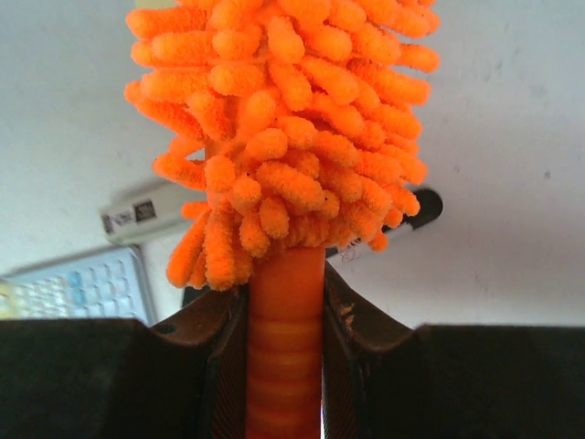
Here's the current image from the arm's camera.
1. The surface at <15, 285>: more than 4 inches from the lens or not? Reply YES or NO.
YES
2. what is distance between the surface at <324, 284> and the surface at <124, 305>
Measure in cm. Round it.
I get 20 centimetres.
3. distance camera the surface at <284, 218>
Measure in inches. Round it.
Close to 4 inches.
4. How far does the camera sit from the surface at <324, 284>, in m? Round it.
Somewhere near 0.11 metres.
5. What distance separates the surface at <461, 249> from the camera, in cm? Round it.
Roughly 29 centimetres.
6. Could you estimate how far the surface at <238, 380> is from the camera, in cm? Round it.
Estimated at 9 centimetres.
